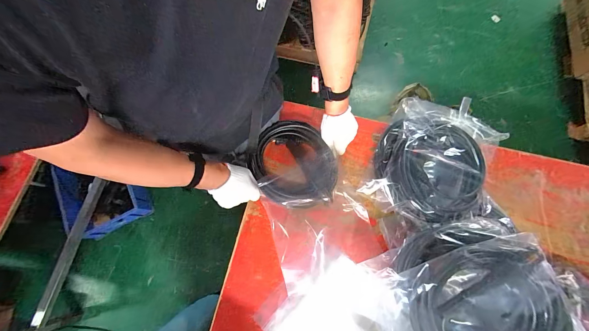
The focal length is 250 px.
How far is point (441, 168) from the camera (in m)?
0.604
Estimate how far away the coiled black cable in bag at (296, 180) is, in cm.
66.7
